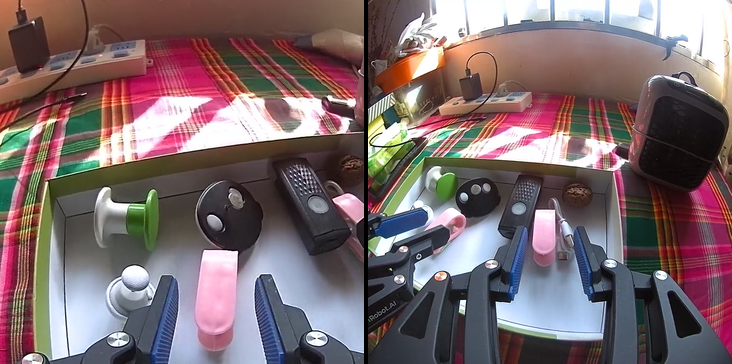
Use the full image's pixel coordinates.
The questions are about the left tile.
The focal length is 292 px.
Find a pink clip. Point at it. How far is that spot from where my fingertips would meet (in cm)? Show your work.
Where the fingertips would meet: at (215, 285), depth ≈ 13.1 cm
Pink clip: at (216, 300), depth ≈ 12.4 cm
Ahead = object depth - fingertip depth = 12.4 - 13.1 = -0.7 cm
Right of the fingertips ≈ 0.1 cm
Down from the fingertips ≈ 0.5 cm
Total distance = √(ahead² + right² + down²) = √((-0.7)² + 0.1² + 0.5²) = 0.9 cm
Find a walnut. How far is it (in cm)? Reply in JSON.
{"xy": [351, 168], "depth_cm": 19.1}
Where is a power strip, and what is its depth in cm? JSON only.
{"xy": [56, 68], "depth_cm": 28.4}
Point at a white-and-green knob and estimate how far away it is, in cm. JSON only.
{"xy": [126, 219], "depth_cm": 15.0}
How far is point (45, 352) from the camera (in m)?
0.097
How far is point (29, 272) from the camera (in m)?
0.152
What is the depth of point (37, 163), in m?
0.213
